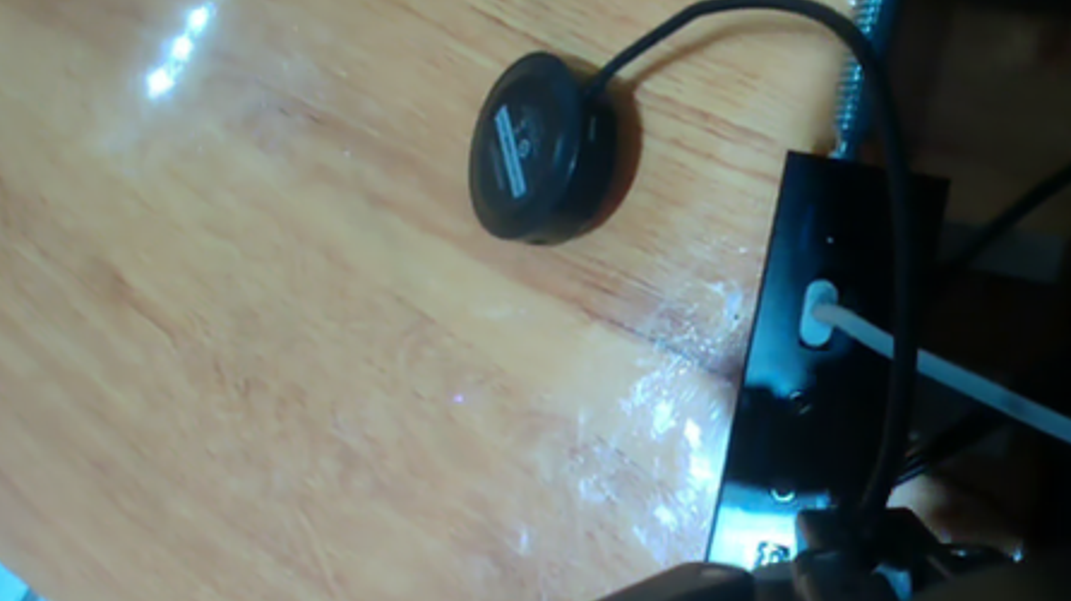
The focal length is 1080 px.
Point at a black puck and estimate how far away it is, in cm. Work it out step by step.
Pixel: (543, 143)
Edges: (533, 244), (554, 55)
Apparent size = √((554 − 533)² + (244 − 55)²) = 190 px
Physical size ≈ 6.0 cm
Distance from the camera = focal length × physical size / apparent size = 1080 × 6.0 / 190 = 34.1 cm
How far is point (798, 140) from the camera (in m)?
0.360
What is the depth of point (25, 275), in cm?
40.2
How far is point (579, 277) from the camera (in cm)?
37.0
